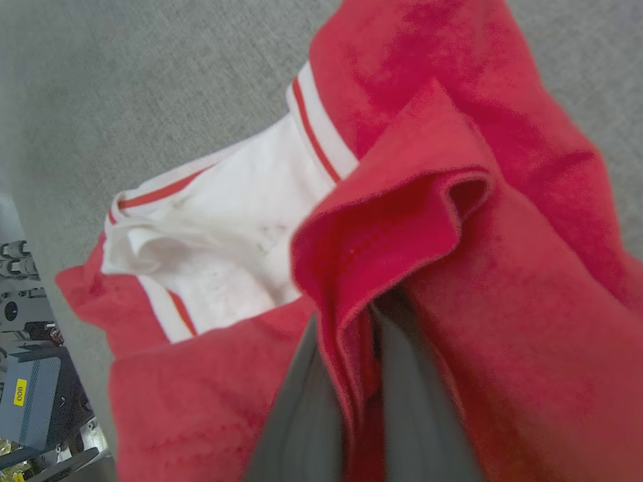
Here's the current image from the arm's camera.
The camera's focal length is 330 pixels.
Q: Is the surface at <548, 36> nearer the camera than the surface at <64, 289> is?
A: Yes.
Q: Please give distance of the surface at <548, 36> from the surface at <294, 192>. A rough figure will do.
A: Roughly 10cm.
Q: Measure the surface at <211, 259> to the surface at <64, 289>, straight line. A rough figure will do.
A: 7cm
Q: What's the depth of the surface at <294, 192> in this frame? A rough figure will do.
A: It's about 11cm away.
